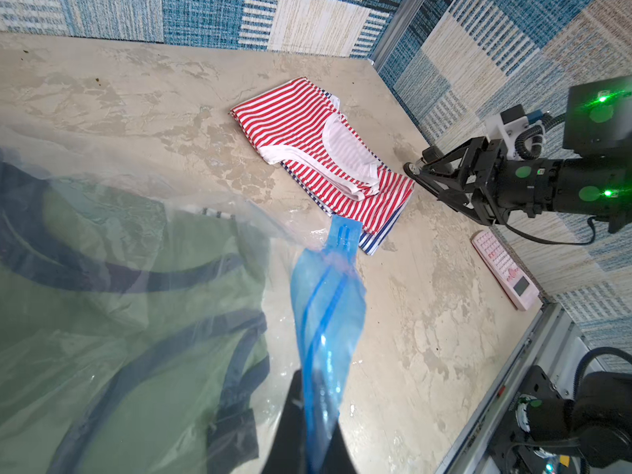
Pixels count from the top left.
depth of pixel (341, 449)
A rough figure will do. approximately 6 cm
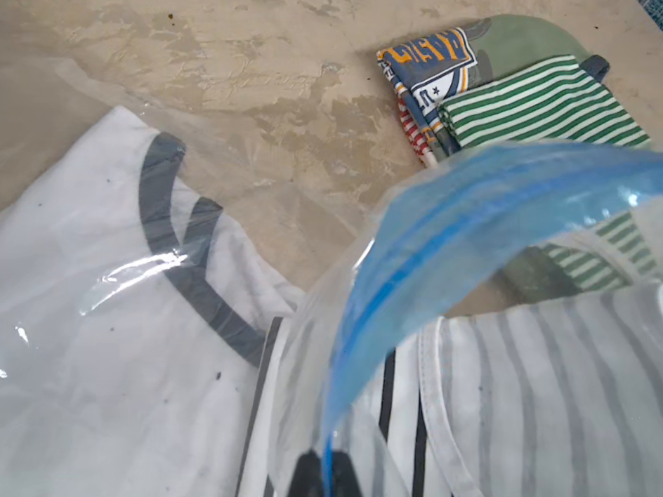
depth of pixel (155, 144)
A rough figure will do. approximately 32 cm
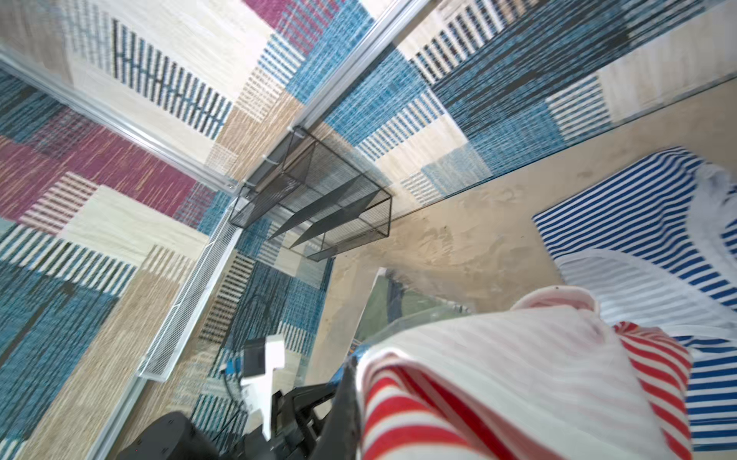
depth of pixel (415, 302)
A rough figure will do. approximately 57 cm
